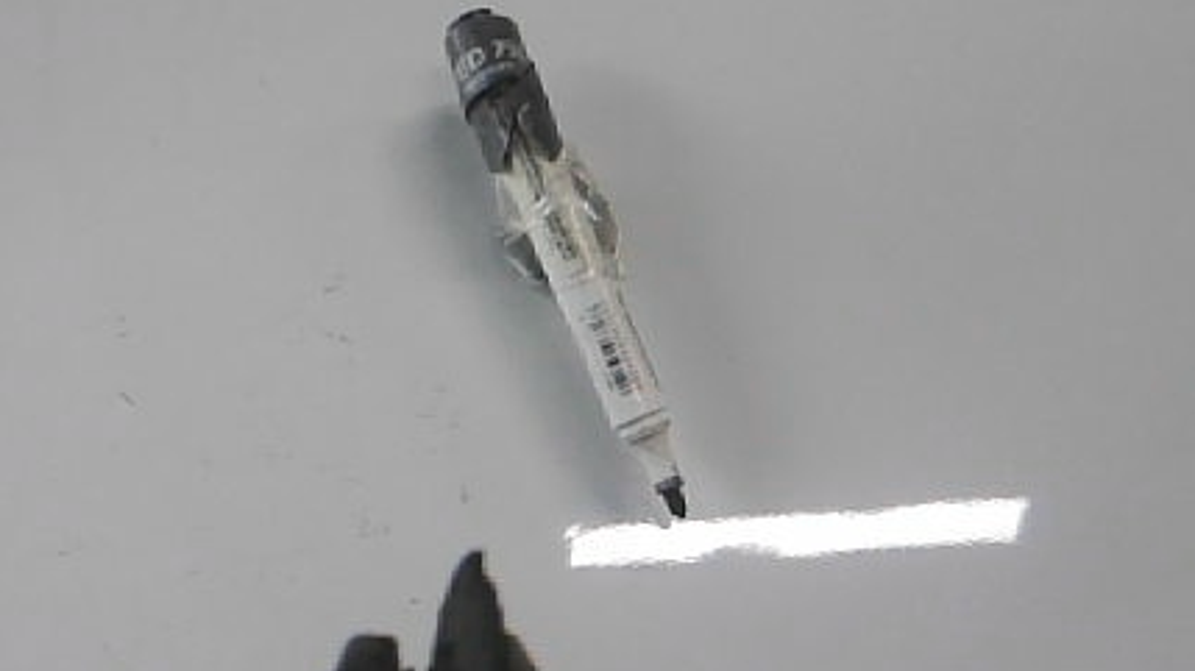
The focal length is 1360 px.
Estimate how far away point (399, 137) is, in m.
0.37
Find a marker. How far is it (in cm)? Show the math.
Position in the image: (558, 218)
Edges: (487, 8), (632, 453)
Size in pixels = sqrt((632 - 487)**2 + (453 - 8)**2) = 468 px
Real size ~ 11.7 cm
Distance = focal length * real size / size in pixels = 1360 * 11.7 / 468 = 34.0 cm
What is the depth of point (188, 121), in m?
0.37
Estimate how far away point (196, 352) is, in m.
0.36
